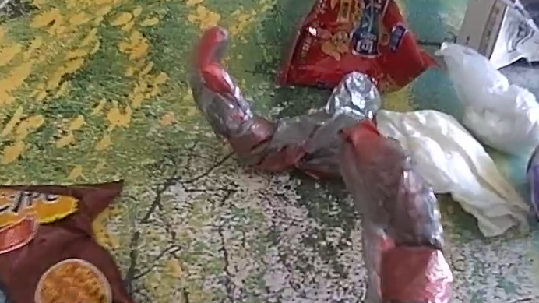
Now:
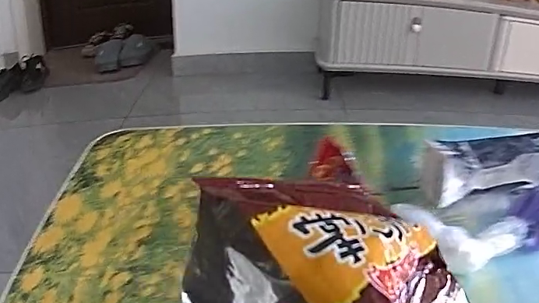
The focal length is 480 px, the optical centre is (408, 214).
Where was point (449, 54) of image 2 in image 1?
out of view
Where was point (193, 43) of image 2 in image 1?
out of view
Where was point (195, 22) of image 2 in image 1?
out of view
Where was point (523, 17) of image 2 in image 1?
out of view
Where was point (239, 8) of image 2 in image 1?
out of view
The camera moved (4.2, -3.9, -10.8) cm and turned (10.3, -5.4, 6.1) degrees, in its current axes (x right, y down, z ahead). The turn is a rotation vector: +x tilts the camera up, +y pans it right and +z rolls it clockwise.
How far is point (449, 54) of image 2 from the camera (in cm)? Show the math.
In image 1: out of view, so can't triangulate
Depth by eye: about 167.1 cm
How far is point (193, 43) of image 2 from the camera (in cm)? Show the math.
In image 1: out of view, so can't triangulate
Depth by eye: about 172.2 cm
